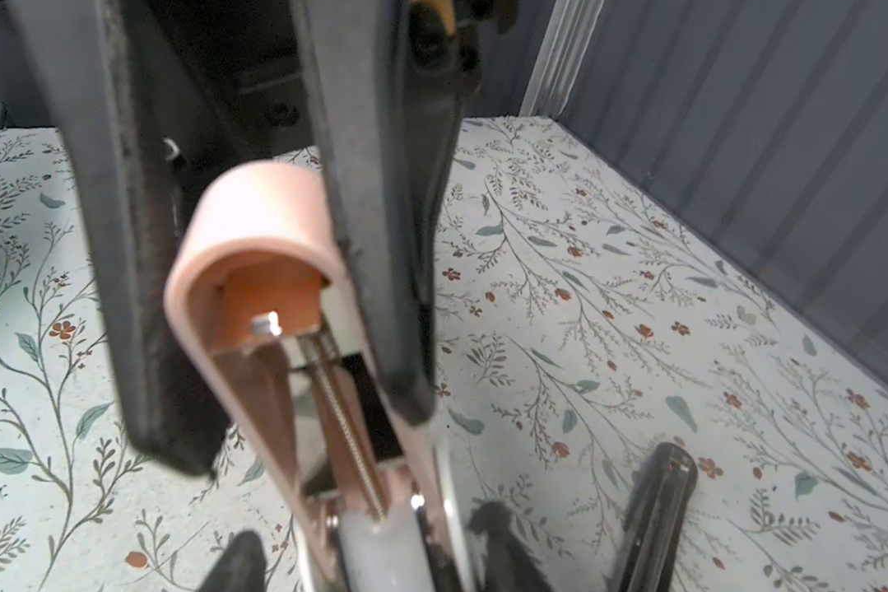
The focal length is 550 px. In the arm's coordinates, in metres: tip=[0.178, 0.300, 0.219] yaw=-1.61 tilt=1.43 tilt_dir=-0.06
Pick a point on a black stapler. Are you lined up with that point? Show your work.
Black stapler: at (639, 558)
Spot straight below the gripper: (369, 560)
Error right in the picture ~ 0.185 m
Error up in the picture ~ 0.108 m
Picture right, in the arm's axes = (cos(yaw), sin(yaw)) = (cos(-1.61), sin(-1.61)) = (-0.039, -0.999)
Picture up, in the arm's axes = (-sin(yaw), cos(yaw)) = (0.999, -0.039)
Move = error right * picture right + error up * picture up = 0.185 * (-0.039, -0.999) + 0.108 * (0.999, -0.039) = (0.101, -0.189) m
Goal = tip + move = (0.178, 0.300) + (0.101, -0.189) = (0.279, 0.111) m
Distance to move = sqrt(0.101**2 + (-0.189)**2) = 0.214 m
Lined up (within 0.02 m)? 0.214 >= 0.02, so no
